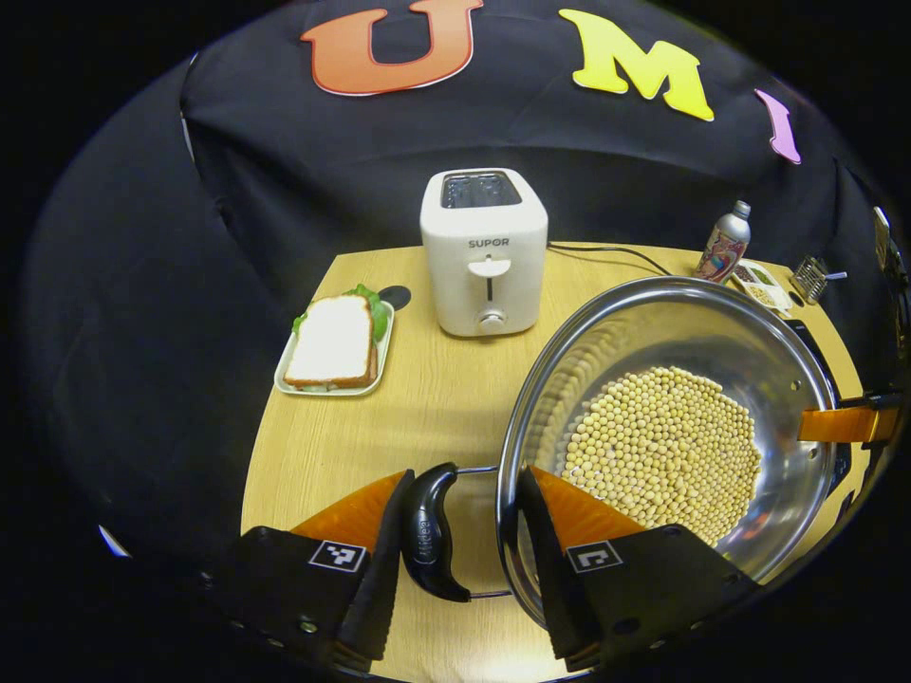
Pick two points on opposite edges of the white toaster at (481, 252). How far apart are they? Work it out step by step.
Real span: about 10.5 cm
Endpoints: (426, 252), (545, 252)
Span in the image = 545 - 426 = 119 px
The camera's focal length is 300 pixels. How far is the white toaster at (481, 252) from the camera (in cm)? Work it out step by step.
Distance = focal length * real span / span in the image = 300 * 10.5 / 119 = 26.5 cm
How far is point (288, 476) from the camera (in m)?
0.226
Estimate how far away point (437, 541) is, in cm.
8.7
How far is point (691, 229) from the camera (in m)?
0.521
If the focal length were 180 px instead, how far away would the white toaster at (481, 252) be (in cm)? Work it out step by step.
Distance = focal length * real span / span in the image = 180 * 10.5 / 119 = 15.9 cm
